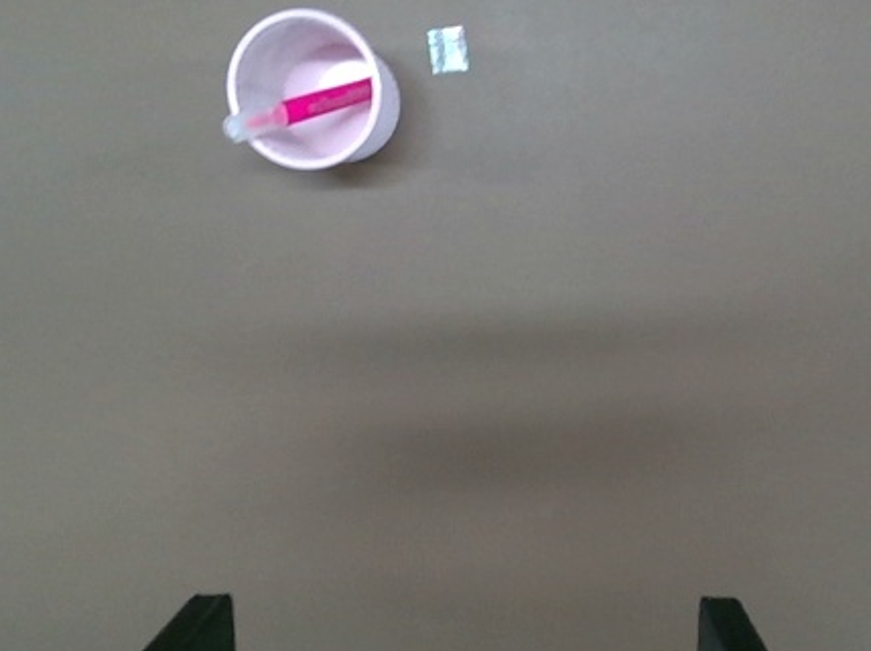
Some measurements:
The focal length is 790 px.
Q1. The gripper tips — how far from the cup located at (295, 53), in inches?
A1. I'd put it at 17.3 inches.

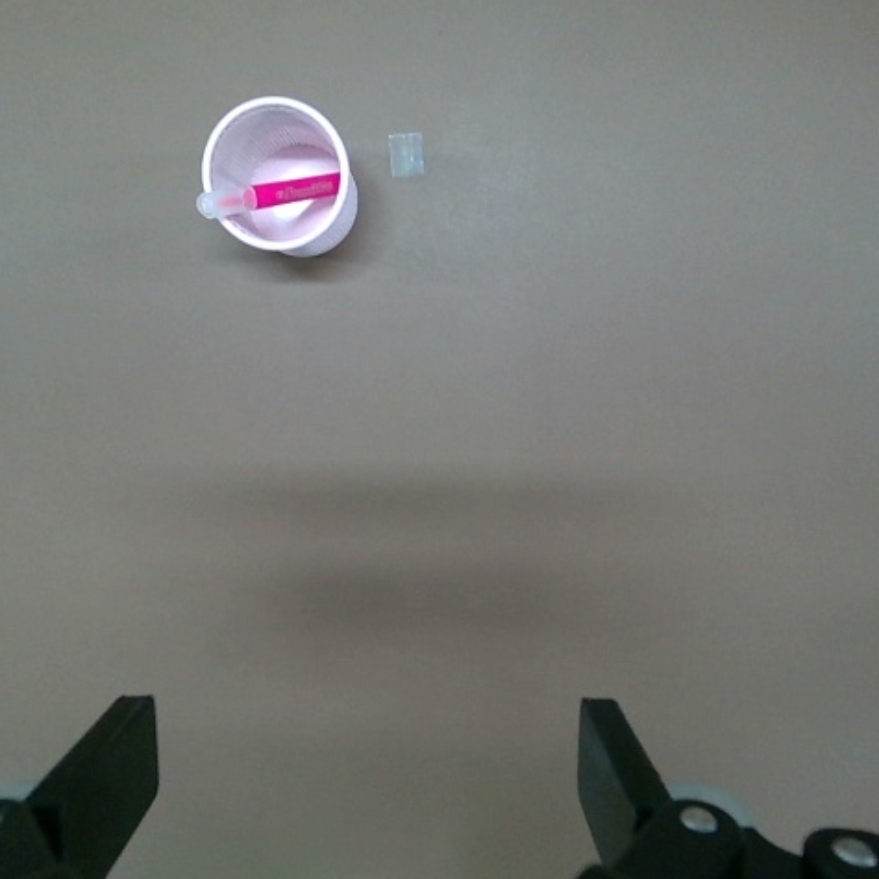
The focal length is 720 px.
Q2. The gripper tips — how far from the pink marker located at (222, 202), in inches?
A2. I'd put it at 13.9 inches.

